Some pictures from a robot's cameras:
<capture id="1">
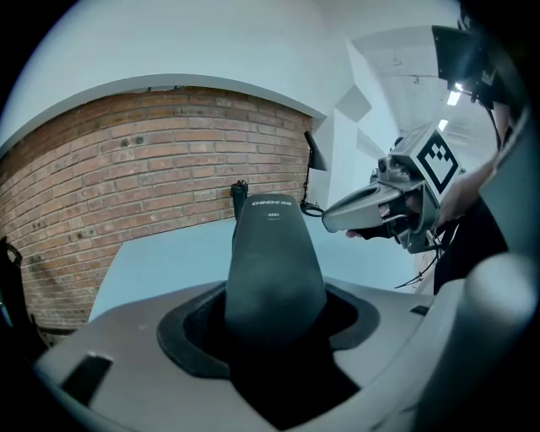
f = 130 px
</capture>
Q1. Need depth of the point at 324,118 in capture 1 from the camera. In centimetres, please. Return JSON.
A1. {"result_cm": 74.1}

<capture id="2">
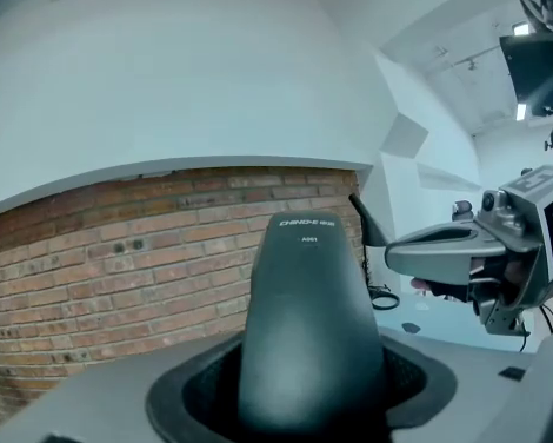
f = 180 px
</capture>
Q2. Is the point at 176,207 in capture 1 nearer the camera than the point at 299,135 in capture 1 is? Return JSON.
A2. {"result": true}

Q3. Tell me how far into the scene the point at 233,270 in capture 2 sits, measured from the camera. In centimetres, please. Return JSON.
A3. {"result_cm": 64.8}

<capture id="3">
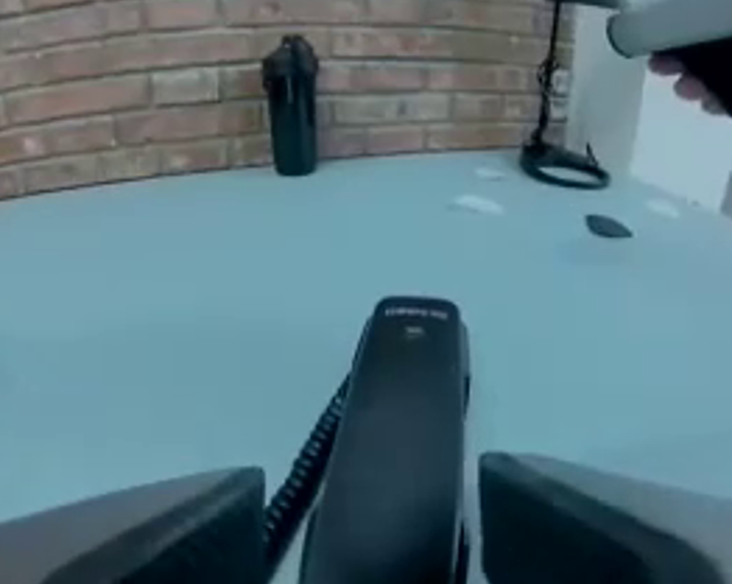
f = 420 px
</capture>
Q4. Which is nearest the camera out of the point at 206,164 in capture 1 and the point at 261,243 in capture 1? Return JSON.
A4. {"result": "point at 261,243 in capture 1"}

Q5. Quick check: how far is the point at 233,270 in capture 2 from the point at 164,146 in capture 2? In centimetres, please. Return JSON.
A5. {"result_cm": 47.0}

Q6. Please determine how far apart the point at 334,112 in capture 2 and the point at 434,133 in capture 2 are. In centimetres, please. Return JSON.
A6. {"result_cm": 169.9}

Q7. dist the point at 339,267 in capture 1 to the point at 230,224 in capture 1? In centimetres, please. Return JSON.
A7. {"result_cm": 51.9}

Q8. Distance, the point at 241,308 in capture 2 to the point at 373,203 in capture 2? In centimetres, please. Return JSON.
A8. {"result_cm": 82.9}

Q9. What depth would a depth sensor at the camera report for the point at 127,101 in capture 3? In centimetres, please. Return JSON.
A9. {"result_cm": 57.8}

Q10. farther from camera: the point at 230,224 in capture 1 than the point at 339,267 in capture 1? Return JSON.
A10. {"result": true}

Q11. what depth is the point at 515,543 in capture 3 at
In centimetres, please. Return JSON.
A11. {"result_cm": 7.9}

